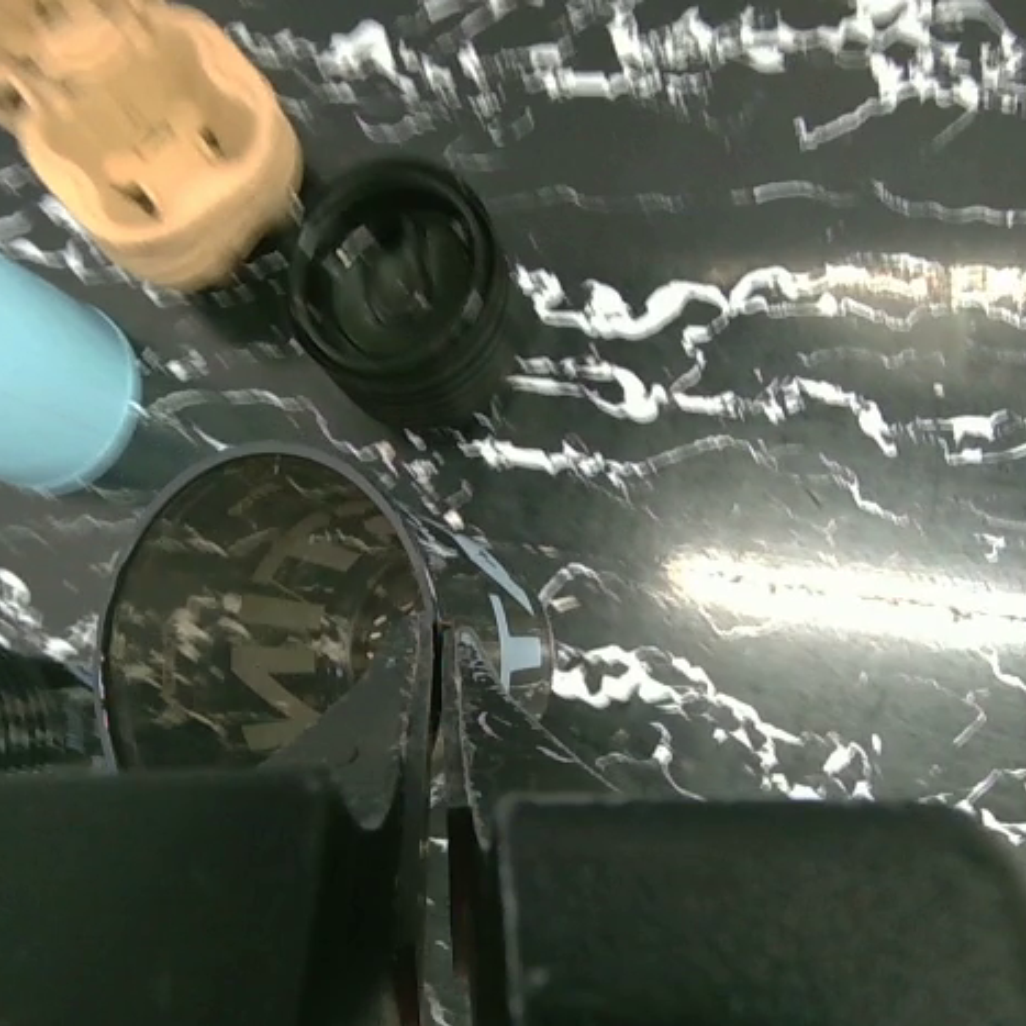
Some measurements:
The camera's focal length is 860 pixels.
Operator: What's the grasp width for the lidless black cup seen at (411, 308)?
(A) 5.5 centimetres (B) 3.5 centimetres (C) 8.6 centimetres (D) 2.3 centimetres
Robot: (C) 8.6 centimetres
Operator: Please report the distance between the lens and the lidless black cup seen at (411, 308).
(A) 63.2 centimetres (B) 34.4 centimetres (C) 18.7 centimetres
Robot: (B) 34.4 centimetres
